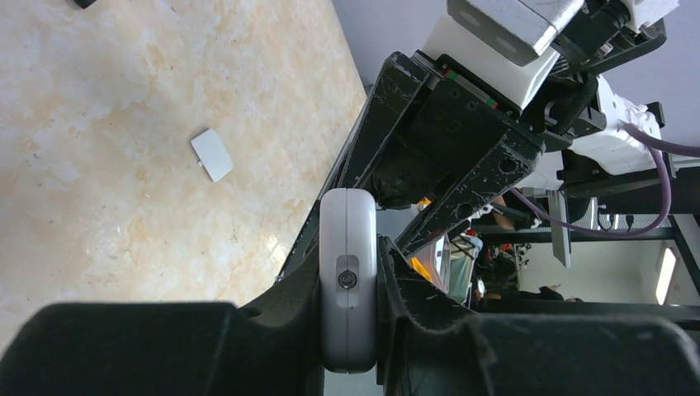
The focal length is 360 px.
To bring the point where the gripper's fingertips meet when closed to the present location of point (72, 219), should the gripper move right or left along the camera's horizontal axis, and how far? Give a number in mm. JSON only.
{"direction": "left", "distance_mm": 205}

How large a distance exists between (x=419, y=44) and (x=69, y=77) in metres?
0.626

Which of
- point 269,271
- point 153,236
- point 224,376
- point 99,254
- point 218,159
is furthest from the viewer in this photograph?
point 269,271

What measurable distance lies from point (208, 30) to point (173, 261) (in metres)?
0.247

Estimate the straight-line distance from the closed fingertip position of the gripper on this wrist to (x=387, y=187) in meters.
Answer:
0.103

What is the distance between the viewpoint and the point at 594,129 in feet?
0.962

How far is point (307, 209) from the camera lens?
21.04 inches

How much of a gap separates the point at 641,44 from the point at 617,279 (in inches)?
177.67

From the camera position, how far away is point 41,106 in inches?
9.58

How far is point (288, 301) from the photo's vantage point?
87 mm

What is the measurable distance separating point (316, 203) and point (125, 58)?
312 mm

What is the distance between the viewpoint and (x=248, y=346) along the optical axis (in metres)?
0.040

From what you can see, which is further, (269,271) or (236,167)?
(269,271)

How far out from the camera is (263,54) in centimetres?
46.7

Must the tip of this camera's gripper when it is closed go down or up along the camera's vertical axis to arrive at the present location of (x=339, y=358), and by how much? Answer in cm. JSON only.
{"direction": "down", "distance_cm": 2.4}

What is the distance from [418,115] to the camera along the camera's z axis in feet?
0.638

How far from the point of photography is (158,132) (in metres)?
0.322

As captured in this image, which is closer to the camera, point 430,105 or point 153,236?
point 430,105

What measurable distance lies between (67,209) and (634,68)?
0.884 metres

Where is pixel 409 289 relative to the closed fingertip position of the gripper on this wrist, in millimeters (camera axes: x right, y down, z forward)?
(15, 6, -50)

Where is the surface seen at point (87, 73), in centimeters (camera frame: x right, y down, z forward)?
(-20.6, -9.6, 27.0)

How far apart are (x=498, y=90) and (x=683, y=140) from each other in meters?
0.861

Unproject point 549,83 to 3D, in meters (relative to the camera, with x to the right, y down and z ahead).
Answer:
(0.135, -0.080, 0.246)

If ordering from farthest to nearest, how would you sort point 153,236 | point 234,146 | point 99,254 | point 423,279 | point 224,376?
point 234,146, point 153,236, point 99,254, point 423,279, point 224,376

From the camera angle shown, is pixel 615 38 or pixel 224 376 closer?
pixel 224 376

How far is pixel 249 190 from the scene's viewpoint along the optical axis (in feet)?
1.394

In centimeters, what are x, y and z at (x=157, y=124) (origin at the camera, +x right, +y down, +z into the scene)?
(-18.0, -6.6, 32.2)
